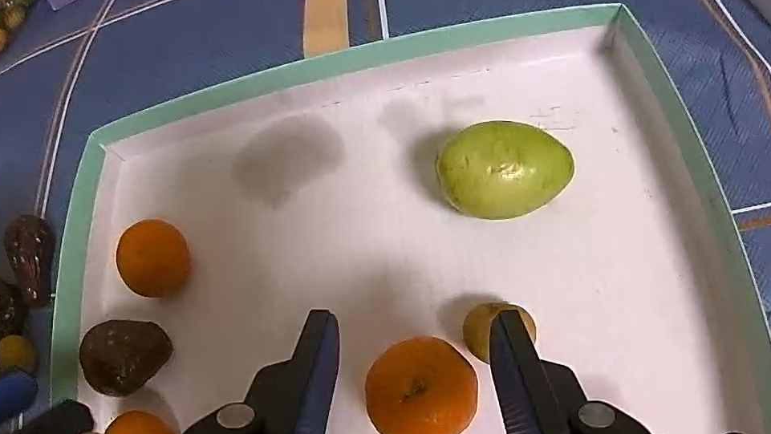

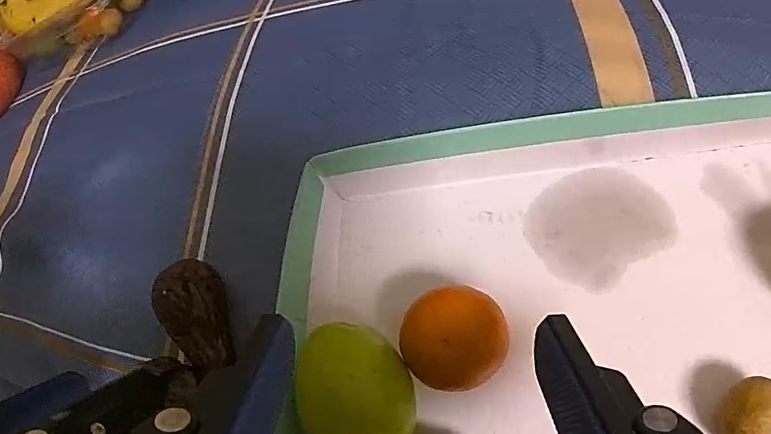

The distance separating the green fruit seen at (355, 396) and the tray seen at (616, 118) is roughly 13.8cm.
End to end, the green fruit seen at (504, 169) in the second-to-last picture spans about 5.4cm.
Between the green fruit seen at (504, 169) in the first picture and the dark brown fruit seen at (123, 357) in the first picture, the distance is 17.3cm.
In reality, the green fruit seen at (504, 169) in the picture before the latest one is 3.7cm wide.
